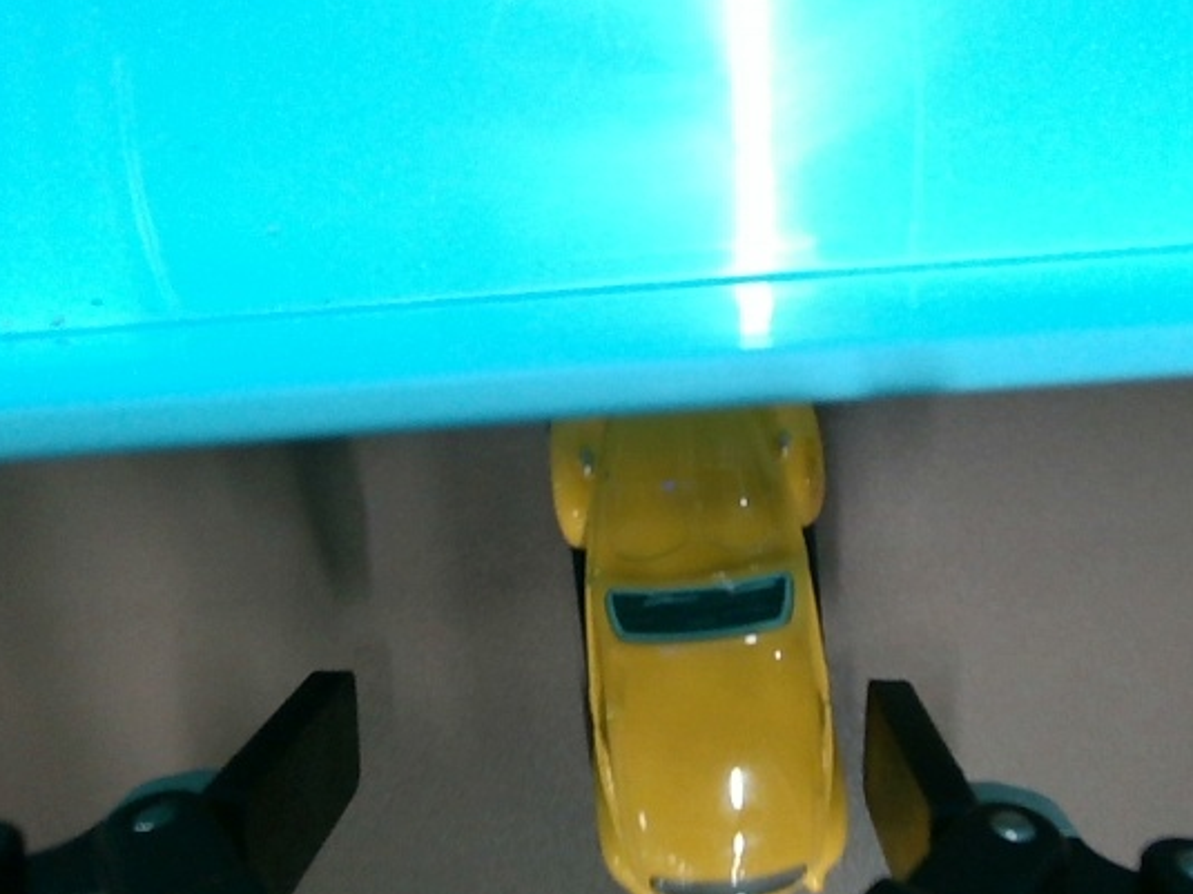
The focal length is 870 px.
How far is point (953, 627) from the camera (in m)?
0.175
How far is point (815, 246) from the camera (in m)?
0.163
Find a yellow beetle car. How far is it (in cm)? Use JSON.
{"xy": [683, 509], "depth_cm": 14.3}
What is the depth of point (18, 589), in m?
0.170
